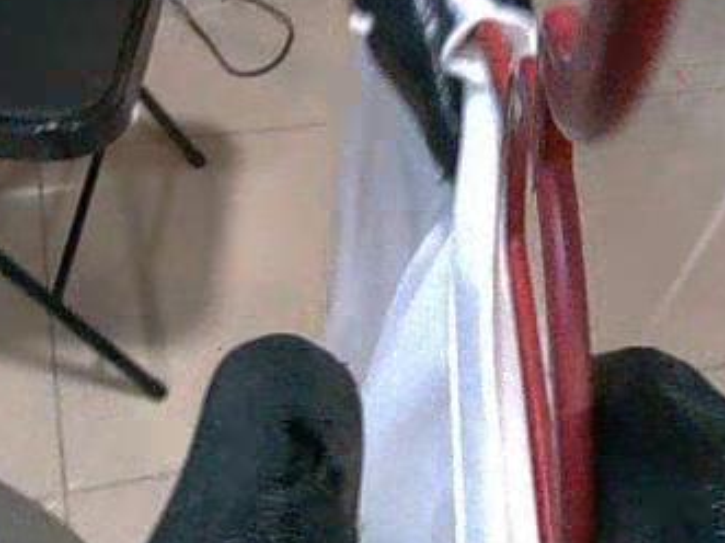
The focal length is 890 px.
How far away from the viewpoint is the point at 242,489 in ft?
0.22

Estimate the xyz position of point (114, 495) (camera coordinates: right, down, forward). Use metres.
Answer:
(-0.264, 0.241, 0.937)

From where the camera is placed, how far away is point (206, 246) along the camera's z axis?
117.7 cm

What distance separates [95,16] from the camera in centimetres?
88.4

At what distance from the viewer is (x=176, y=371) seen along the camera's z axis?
41.19 inches

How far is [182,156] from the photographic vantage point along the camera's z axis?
4.240 ft

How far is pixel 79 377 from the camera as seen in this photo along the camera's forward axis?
3.401ft

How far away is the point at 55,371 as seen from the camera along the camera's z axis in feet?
3.42

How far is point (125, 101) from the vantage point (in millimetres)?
849

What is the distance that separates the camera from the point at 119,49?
0.86 m
